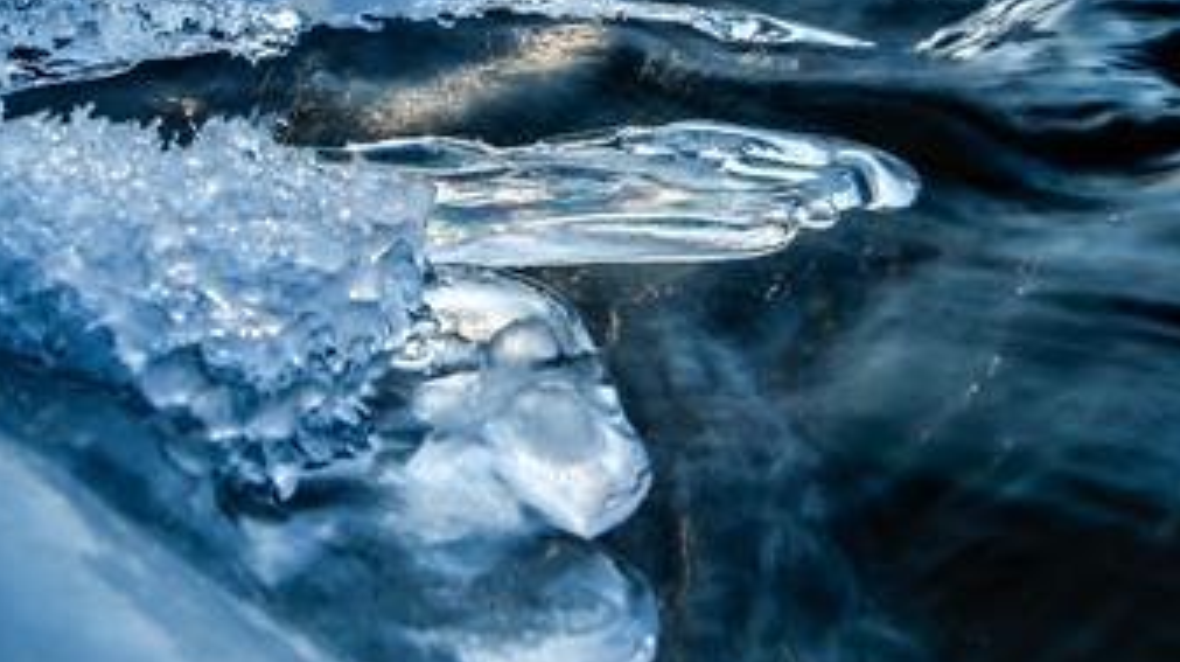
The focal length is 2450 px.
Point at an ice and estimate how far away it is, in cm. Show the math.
Position in the image: (642, 190)
Edge pixels: (369, 162), (915, 183)
Span in pixels = √((915 - 369)² + (183 - 162)²) = 546 px
Actual span ≈ 15.1 cm
Distance = focal length × actual span / span in pixels = 2450 × 15.1 / 546 = 67.8 cm
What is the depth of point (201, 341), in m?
0.546
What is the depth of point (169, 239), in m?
0.563
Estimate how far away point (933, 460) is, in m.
0.569
